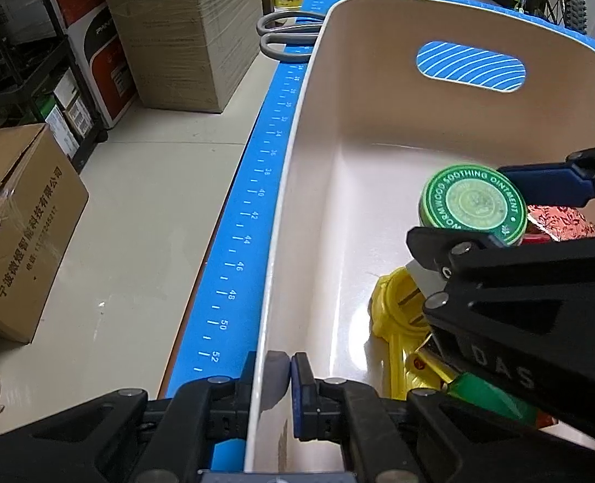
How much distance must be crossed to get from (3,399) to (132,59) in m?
0.834

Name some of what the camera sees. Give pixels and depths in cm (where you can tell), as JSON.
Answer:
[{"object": "red patterned box", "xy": [561, 225]}, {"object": "blue mat", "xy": [234, 246], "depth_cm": 25.9}, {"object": "beige plastic bin", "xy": [306, 137]}]

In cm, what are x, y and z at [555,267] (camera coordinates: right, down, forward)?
(6.0, 0.5, 8.2)

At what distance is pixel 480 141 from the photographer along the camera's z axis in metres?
0.288

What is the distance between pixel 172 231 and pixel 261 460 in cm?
76.3

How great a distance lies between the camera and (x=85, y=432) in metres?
0.071

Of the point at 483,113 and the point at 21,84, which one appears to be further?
the point at 21,84

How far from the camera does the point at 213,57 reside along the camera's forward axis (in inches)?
34.52

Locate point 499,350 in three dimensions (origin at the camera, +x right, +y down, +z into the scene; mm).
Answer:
(41, 21, 74)

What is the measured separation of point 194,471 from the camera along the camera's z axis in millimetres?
60

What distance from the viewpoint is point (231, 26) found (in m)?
0.905

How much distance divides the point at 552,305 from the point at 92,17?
102.3 cm

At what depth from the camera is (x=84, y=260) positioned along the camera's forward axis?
776 mm

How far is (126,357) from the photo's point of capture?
26.18 inches

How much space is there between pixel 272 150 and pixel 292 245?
6.86 inches

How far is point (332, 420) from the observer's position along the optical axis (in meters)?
0.092

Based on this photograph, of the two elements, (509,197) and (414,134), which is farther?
(414,134)

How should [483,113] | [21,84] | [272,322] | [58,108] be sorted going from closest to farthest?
[272,322], [483,113], [21,84], [58,108]
